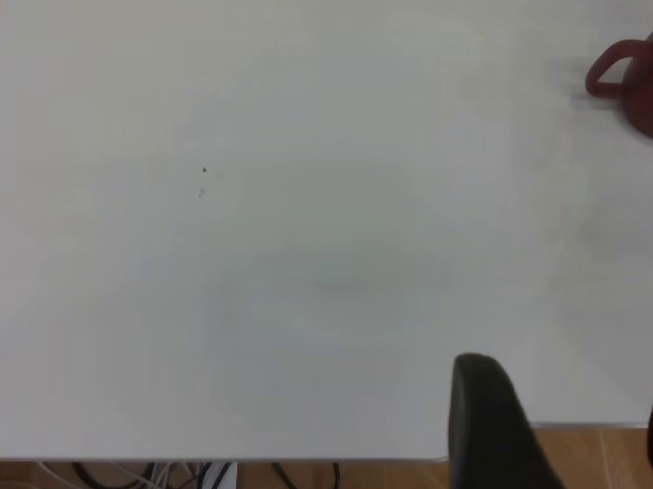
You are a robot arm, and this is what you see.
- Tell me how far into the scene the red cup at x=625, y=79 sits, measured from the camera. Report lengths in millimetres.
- around 552 millimetres
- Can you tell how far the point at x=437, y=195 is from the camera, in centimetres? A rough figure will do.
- around 54 centimetres
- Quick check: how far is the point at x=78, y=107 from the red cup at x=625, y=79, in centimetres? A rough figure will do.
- around 47 centimetres
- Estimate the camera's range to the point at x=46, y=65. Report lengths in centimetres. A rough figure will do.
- around 60 centimetres
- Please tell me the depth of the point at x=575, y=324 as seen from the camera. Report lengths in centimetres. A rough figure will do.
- around 49 centimetres
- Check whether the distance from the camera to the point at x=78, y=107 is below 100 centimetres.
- yes
